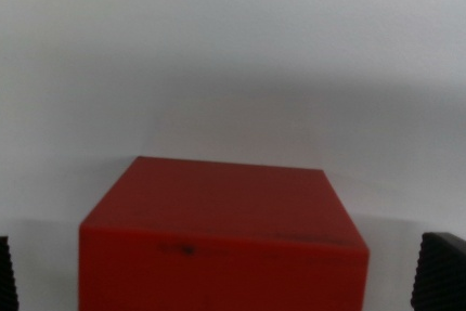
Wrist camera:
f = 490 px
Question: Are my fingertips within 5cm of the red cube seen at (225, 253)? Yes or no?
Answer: Yes.

